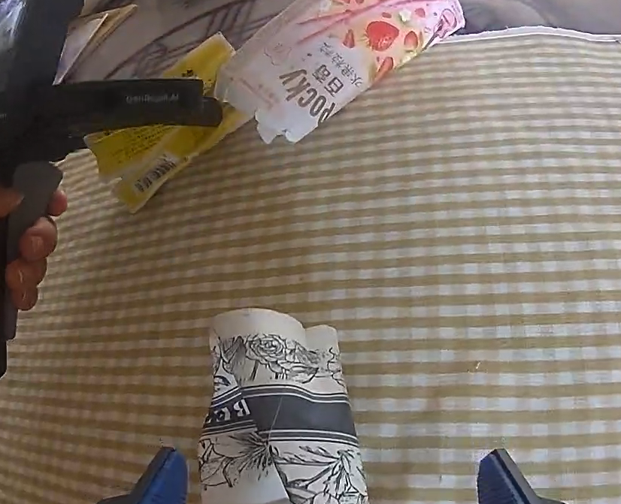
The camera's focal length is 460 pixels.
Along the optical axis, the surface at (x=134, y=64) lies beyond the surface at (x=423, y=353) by 10 inches.
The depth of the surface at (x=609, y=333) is 6 inches.
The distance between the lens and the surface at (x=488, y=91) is 10 inches.
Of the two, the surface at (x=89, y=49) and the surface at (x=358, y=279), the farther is the surface at (x=89, y=49).
